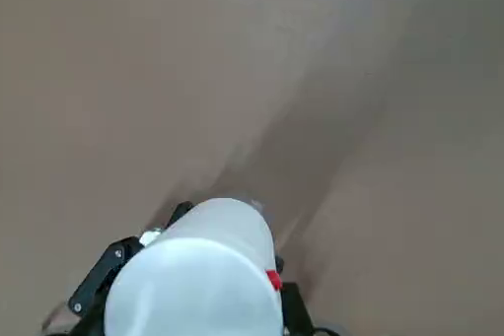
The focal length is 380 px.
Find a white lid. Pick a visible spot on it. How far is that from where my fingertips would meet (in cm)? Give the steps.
Where the fingertips would meet: at (204, 294), depth ≈ 15.6 cm
White lid: at (194, 316), depth ≈ 11.5 cm
Ahead = object depth − fingertip depth = 11.5 − 15.6 = -4.1 cm
Right of the fingertips ≈ -0.1 cm
Down from the fingertips ≈ -0.7 cm
Straight-line distance = √(ahead² + right² + down²) = √((-4.1)² + (-0.1)² + (-0.7)²) = 4.2 cm
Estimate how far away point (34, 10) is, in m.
0.321
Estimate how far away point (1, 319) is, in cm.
33.7
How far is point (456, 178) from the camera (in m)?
0.277
